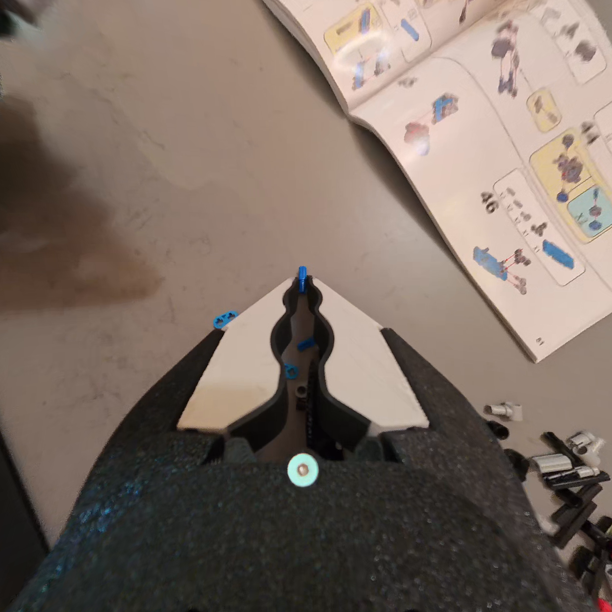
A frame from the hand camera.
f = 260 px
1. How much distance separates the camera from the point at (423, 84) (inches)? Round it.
6 in.
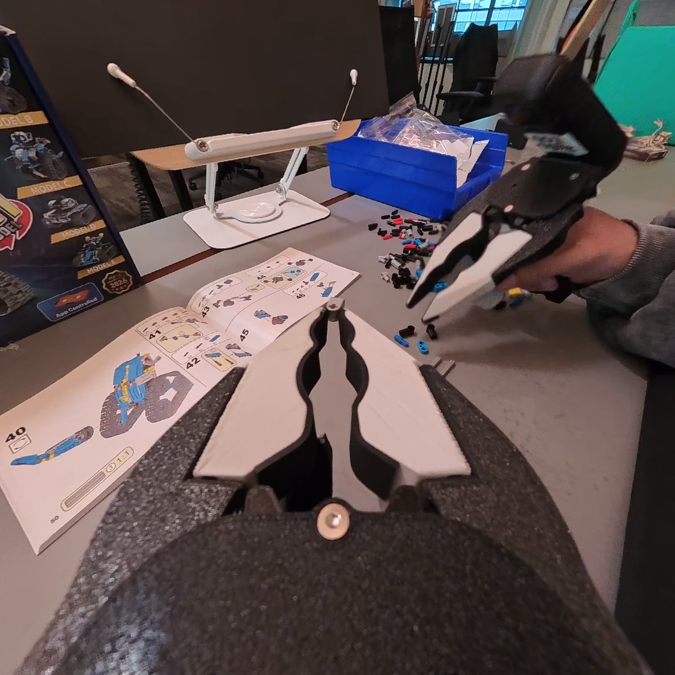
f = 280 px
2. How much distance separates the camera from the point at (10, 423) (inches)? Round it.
9 in.
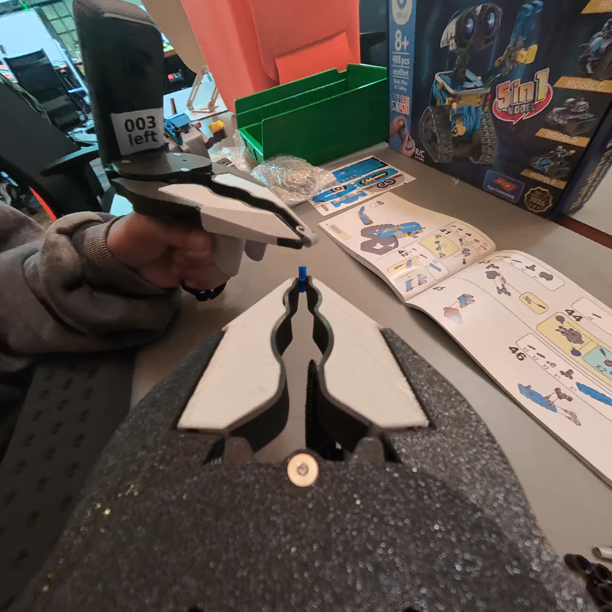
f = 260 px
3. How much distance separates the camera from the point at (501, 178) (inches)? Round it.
13 in.
